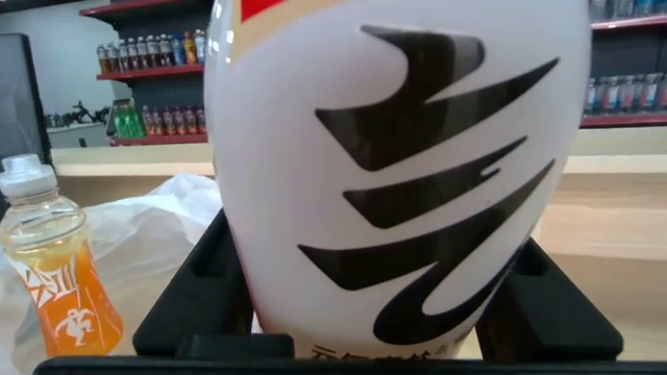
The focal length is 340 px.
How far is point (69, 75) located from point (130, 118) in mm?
1220

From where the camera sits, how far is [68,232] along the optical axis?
1.064ft

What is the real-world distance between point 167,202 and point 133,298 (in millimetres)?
165

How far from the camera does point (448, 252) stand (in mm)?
62

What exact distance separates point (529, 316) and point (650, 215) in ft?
1.644

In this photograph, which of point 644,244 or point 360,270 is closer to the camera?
point 360,270

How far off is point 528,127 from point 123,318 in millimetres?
483

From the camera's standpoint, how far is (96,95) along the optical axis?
2615mm

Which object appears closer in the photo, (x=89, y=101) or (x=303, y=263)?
(x=303, y=263)

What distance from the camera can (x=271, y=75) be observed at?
0.163ft

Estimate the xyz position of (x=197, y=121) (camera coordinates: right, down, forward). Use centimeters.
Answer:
(-77.1, -38.6, 196.2)

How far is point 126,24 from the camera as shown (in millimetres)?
1872

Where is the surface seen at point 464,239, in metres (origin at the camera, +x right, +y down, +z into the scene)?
(0.023, 0.009, 0.061)

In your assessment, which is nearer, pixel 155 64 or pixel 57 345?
pixel 57 345

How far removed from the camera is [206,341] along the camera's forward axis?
0.063 meters

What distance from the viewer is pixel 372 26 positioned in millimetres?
45

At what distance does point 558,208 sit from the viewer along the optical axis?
44.9cm

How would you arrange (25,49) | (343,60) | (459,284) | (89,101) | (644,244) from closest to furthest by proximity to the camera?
(343,60) < (459,284) < (644,244) < (25,49) < (89,101)

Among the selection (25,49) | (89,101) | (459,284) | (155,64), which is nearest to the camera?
(459,284)

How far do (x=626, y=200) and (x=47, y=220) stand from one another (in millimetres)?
637

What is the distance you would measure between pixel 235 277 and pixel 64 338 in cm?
37.5

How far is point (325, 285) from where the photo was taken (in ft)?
0.217

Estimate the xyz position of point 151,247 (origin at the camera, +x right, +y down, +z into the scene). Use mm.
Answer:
(-233, 76, 442)
